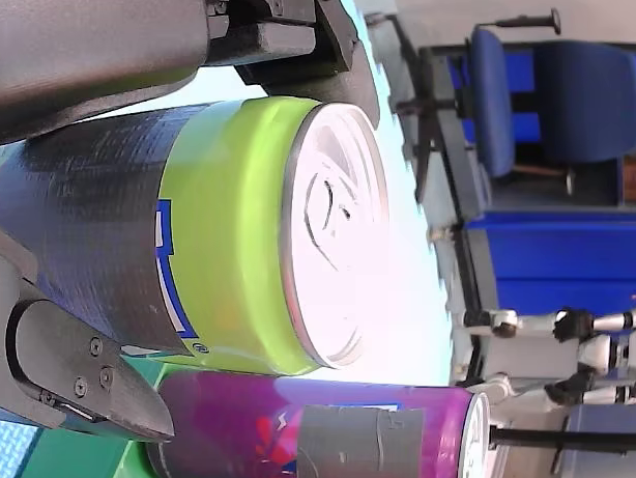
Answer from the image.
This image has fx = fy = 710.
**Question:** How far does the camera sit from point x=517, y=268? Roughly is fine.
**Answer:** 3.4 m.

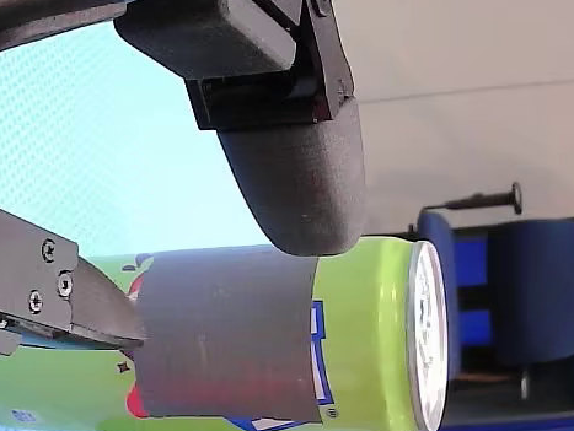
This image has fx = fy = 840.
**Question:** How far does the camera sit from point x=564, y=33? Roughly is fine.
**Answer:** 2.3 m.

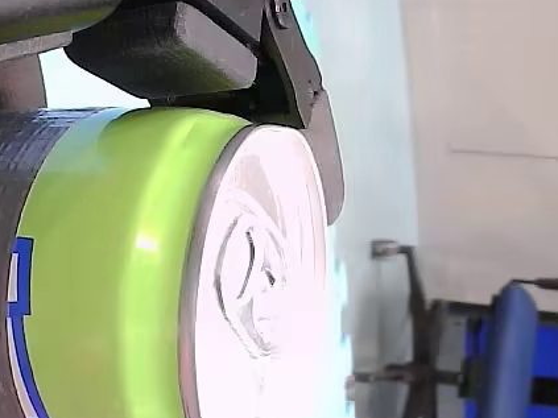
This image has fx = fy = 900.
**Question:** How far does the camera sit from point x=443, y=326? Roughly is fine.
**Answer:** 2.5 m.

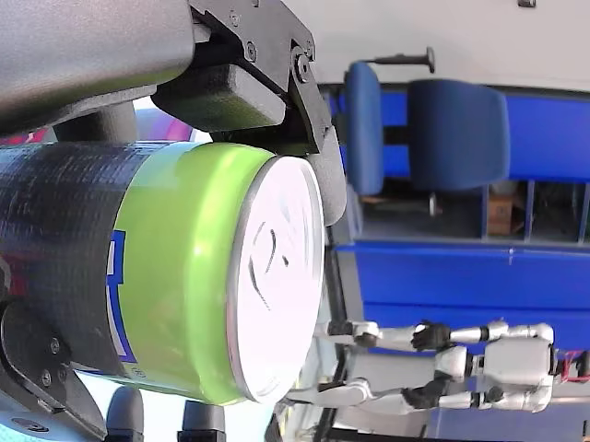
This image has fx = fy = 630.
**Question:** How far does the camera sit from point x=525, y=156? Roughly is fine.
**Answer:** 2.5 m.

